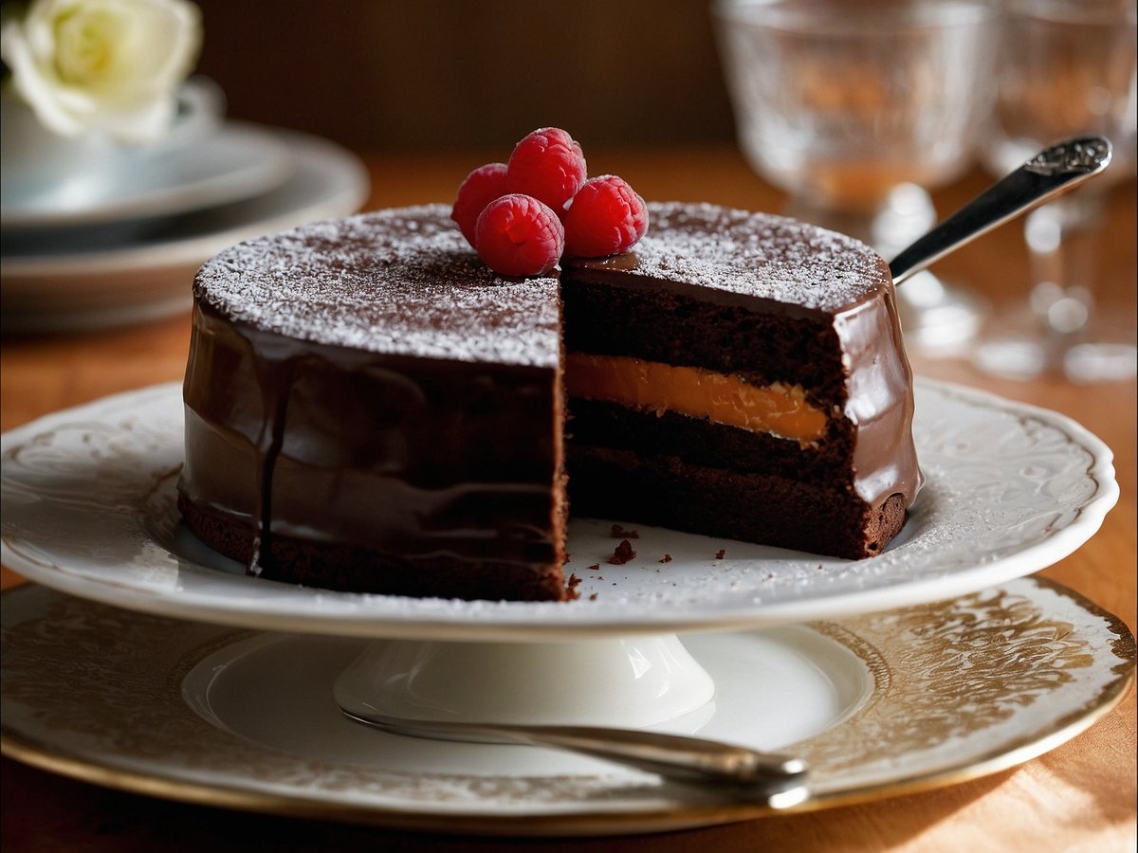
distance between the fresh red raspberry at 519,235 and the silver cake server at 633,754 - 0.137 m
the fresh red raspberry at 519,235 width estimate - 0.020 m
deeper of the silver cake server at 633,754 and the fresh red raspberry at 519,235 - the fresh red raspberry
